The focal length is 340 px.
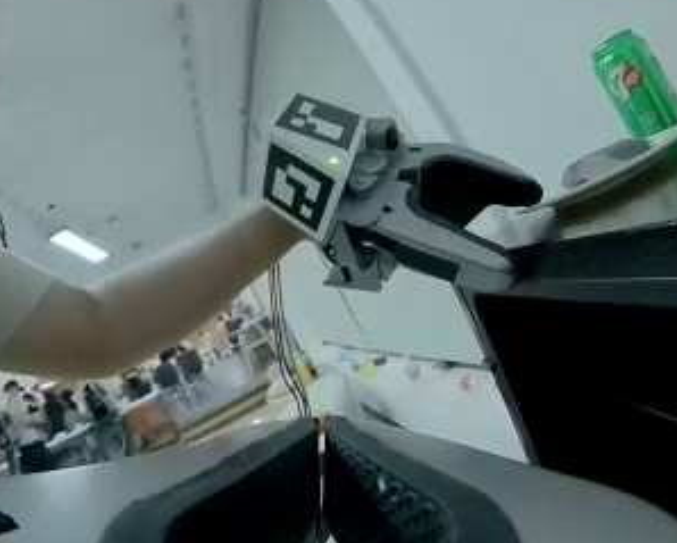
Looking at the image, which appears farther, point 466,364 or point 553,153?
point 466,364

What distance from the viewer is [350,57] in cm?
110.0

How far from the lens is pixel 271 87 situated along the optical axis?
188.8 centimetres

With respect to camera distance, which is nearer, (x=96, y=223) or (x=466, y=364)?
(x=466, y=364)

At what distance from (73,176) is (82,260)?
166.8 centimetres

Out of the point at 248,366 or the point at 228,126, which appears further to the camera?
the point at 248,366

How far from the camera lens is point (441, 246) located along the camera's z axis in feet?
0.672

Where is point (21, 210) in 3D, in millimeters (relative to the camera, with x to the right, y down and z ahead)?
(-2728, -503, 2271)

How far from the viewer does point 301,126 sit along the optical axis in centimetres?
21.1

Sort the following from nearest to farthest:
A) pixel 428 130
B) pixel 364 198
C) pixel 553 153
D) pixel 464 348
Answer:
pixel 364 198, pixel 553 153, pixel 428 130, pixel 464 348

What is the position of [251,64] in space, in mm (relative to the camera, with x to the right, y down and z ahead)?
(-572, -1373, 2015)

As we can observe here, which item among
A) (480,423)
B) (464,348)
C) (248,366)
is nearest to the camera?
(480,423)

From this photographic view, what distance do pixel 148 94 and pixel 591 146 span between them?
2.659 meters

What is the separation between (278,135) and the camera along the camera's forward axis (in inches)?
7.90

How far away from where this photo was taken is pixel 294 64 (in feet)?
4.982

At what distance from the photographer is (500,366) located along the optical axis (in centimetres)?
29.4

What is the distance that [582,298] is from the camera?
0.152 metres

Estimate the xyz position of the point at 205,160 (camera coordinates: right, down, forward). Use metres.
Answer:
(-1.395, -1.170, 3.351)

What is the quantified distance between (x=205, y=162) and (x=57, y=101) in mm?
1787

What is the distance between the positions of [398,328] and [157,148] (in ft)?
8.405

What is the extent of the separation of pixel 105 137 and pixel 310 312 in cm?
245.7

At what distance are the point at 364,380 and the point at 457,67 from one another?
1.912 meters

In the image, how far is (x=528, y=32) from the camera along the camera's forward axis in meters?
0.420
